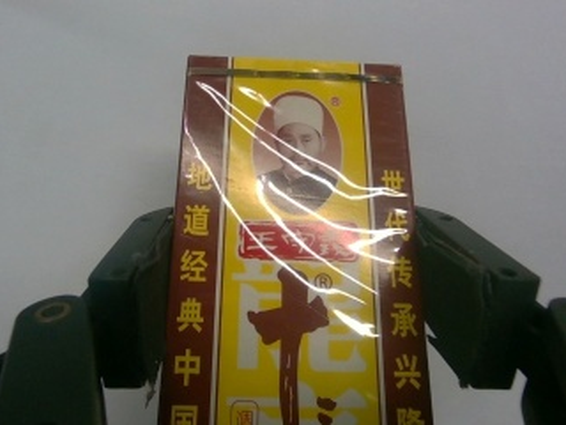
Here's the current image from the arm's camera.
Prompt: Distance, point [492, 71] to the box at [290, 204]?
[A] 9.7 centimetres [B] 15.4 centimetres
Response: B

Prompt: Work out which of point [52, 98] and point [218, 330] is closer to the camera.
[A] point [52, 98] [B] point [218, 330]
Response: B

Prompt: Using depth, how far is point [64, 195] from point [218, 330]?
[A] 5.8 centimetres [B] 10.6 centimetres
Response: B

Prompt: Is the distance from the camera to the box at [290, 204] smaller than the distance from the camera to point [64, 195]?
[A] No [B] Yes
Response: B

